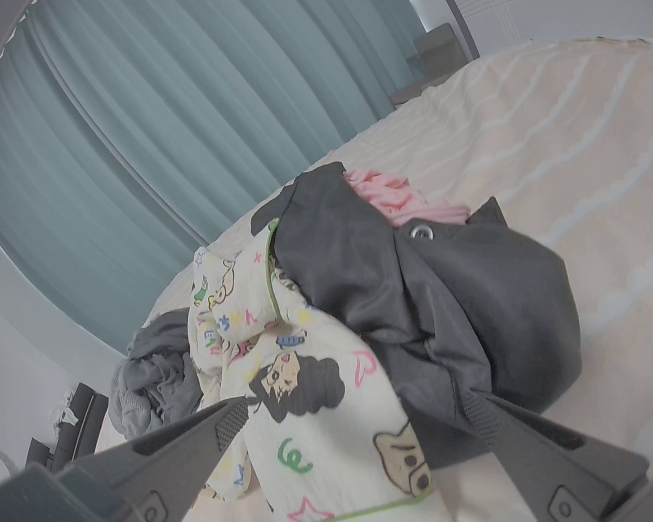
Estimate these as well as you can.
Depth comparison between the surface at [159, 287] and the surface at [442, 186]: which is farther? My answer is the surface at [159, 287].
Depth comparison between the surface at [327, 232] and the surface at [346, 358]: which is farther? My answer is the surface at [327, 232].
Depth comparison between the surface at [516, 308] and the surface at [163, 267]: which is farther? My answer is the surface at [163, 267].
In three-dimensional space, how far apart are the surface at [185, 292] and the surface at [516, 308]? Looks like 900 mm.
distance from the surface at [442, 186] to the surface at [163, 267]? My estimate is 1671 mm.
i need the depth for the surface at [185, 292] Approximately 759 mm.
